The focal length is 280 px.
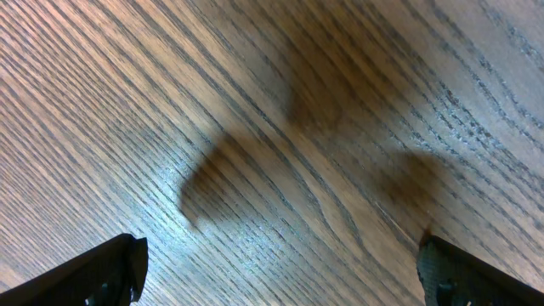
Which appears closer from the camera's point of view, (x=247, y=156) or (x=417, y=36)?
(x=417, y=36)

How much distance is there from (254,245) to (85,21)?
101 millimetres

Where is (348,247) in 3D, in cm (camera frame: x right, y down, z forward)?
(2.8, 3.4, 10.2)

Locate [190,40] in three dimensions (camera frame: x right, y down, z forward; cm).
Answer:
(-2.7, -3.7, 9.0)

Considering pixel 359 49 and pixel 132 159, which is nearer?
pixel 359 49

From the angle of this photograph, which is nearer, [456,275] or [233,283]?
[456,275]

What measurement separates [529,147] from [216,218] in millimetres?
105

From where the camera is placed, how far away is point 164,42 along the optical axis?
3.60 inches

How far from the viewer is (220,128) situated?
97 mm

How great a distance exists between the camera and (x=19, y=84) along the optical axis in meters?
0.106

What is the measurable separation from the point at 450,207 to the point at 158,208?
108 millimetres

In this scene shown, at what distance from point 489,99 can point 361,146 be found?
0.124ft

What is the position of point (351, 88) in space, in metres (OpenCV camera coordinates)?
(0.024, -0.020, 0.085)

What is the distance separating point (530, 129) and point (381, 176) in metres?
0.043

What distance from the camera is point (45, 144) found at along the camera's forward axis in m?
0.113

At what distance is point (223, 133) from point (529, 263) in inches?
4.39

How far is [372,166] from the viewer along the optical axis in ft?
0.299

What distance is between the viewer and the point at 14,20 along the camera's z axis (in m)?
0.099

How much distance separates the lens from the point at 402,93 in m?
0.083

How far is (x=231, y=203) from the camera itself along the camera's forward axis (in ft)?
0.345

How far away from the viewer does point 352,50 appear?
8.2 centimetres
